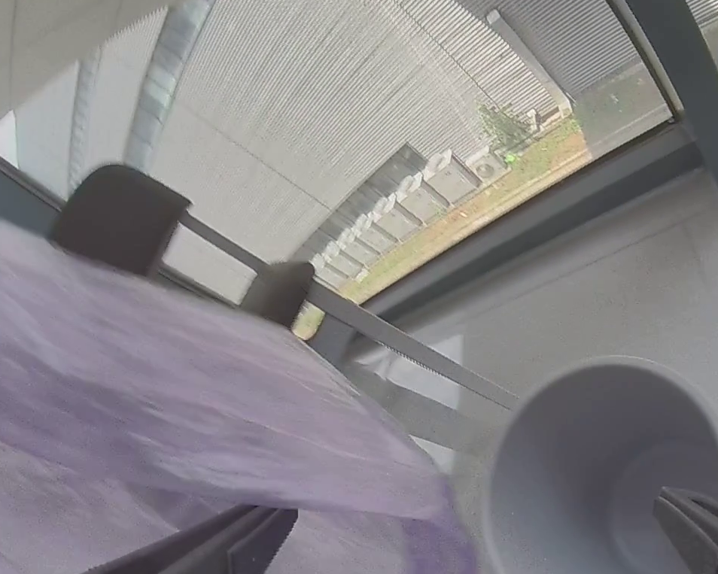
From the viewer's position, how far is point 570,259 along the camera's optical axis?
0.66m

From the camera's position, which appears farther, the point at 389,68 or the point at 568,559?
the point at 389,68

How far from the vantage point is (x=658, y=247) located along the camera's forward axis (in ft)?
1.64

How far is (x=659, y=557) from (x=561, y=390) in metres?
0.26

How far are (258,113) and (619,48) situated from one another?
66.6cm

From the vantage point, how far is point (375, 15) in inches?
21.89

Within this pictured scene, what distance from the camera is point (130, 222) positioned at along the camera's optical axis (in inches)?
26.40

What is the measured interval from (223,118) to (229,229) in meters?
0.36

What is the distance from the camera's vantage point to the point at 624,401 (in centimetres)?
29.5

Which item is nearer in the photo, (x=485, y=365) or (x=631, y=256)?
(x=631, y=256)

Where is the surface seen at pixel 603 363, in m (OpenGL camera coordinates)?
(0.199, -0.064, -0.274)

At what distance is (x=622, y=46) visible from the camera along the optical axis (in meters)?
0.46

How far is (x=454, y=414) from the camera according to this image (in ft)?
2.41

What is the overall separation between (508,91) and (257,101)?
18.68 inches

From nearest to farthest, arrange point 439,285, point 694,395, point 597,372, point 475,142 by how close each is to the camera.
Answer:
1. point 694,395
2. point 597,372
3. point 475,142
4. point 439,285

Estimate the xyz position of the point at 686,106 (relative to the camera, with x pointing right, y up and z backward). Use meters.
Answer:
(0.406, 0.248, -0.362)

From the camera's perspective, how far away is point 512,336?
699 millimetres

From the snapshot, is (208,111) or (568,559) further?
(208,111)

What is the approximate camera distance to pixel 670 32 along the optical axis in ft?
1.01

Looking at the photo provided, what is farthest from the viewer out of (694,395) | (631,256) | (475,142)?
(475,142)

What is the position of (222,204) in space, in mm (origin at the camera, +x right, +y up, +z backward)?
(-354, 208, -1007)

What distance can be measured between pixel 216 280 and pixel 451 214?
2.758 feet

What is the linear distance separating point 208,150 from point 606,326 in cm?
89.4
